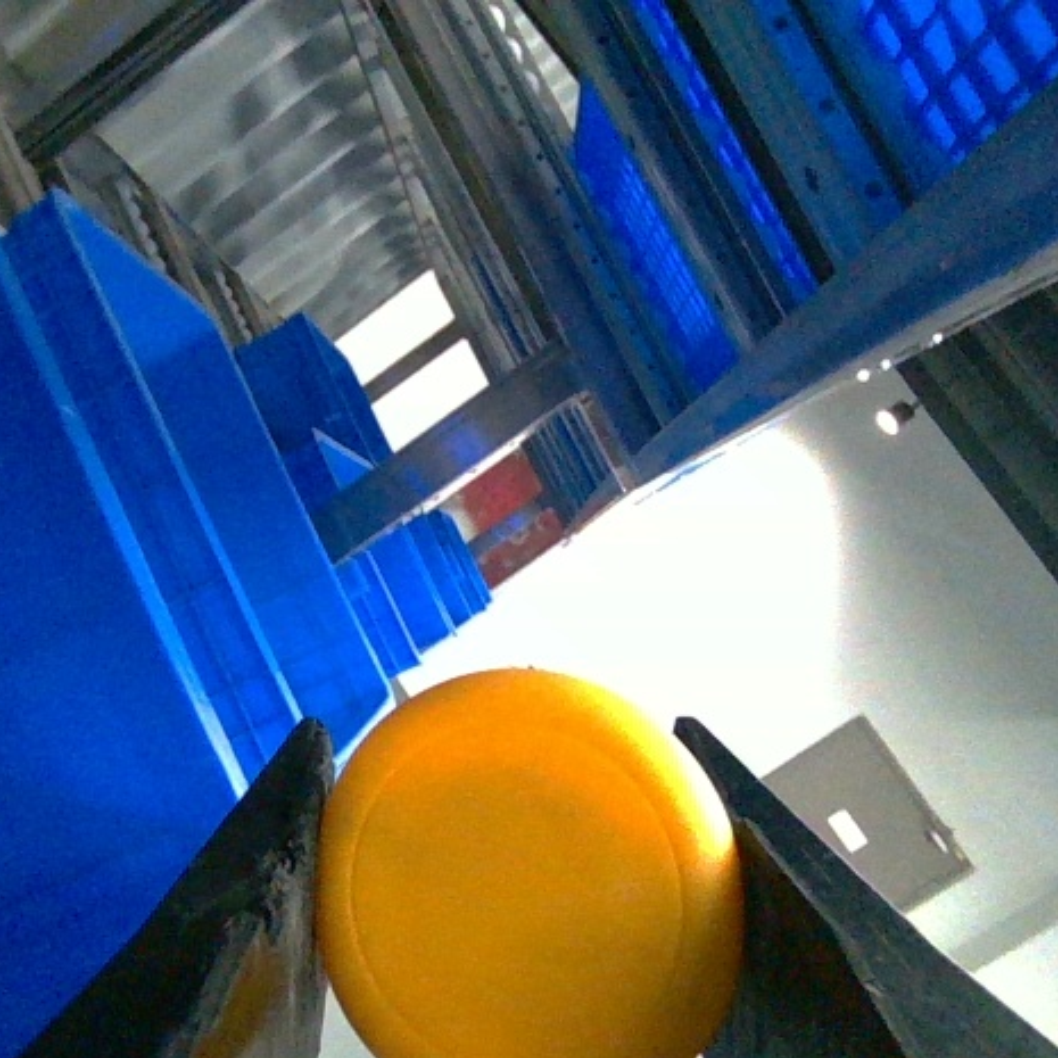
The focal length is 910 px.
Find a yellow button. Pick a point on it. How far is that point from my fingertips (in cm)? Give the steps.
Where the fingertips would meet: pixel (486, 746), depth ≈ 10.2 cm
Yellow button: pixel (531, 845), depth ≈ 7.8 cm
Forward = object depth - fingertip depth = 7.8 - 10.2 = -2.4 cm
Right of the fingertips ≈ 0.2 cm
Down from the fingertips ≈ 0.4 cm
Total distance = √(forward² + right² + down²) = √((-2.4)² + 0.2² + 0.4²) = 2.4 cm
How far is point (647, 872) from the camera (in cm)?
7.7
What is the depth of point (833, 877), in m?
0.07
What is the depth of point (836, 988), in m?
0.07
